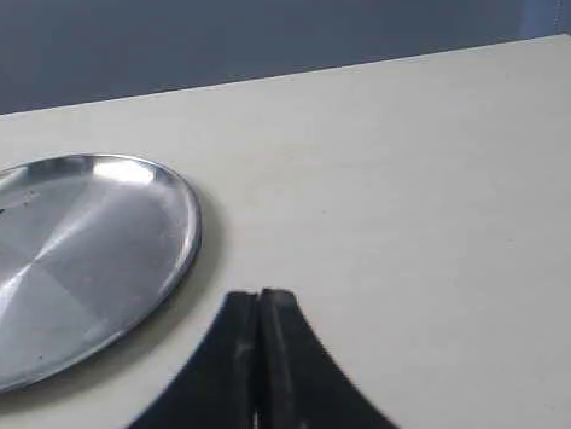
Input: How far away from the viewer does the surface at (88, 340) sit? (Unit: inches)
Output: I'd estimate 14.7 inches.
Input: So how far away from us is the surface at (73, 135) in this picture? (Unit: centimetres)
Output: Roughly 60.9 centimetres.
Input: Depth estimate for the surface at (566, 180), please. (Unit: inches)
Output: Roughly 18.0 inches from the viewpoint.
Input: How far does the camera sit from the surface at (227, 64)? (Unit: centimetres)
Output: 95.4 centimetres, roughly.
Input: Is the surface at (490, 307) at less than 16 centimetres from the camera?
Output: no
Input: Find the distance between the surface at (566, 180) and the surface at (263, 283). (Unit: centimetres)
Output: Around 24.2 centimetres, point to point.
